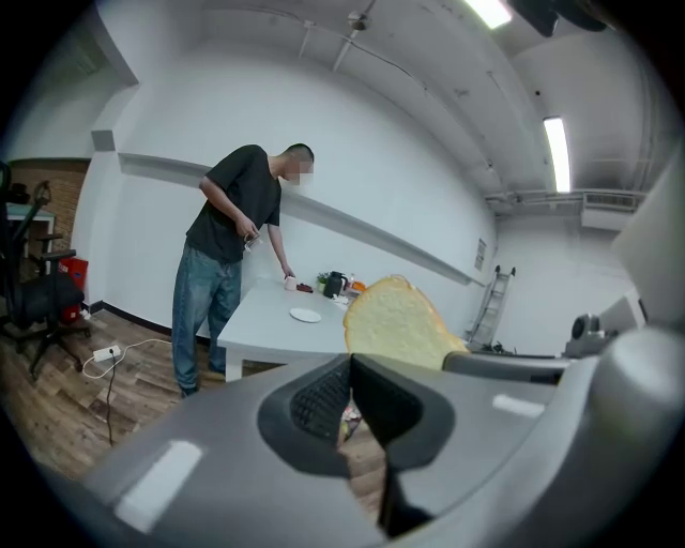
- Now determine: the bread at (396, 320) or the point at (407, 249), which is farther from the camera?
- The point at (407, 249).
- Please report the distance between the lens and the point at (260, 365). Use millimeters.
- 1183 millimeters.
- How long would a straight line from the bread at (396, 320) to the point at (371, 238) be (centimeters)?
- 153.7 centimeters.
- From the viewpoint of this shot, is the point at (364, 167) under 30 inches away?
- No.
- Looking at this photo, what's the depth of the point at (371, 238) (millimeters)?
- 1617 millimeters.
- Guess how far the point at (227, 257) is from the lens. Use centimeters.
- 78.9 centimeters.
